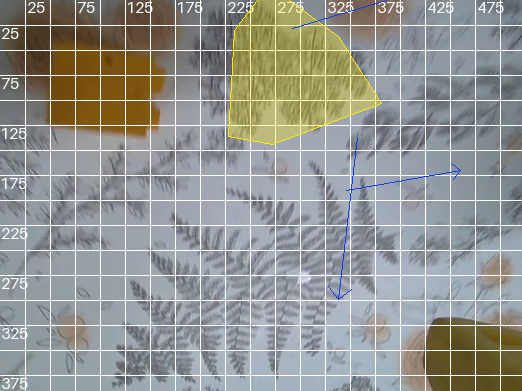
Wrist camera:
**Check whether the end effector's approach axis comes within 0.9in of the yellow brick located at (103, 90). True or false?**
False

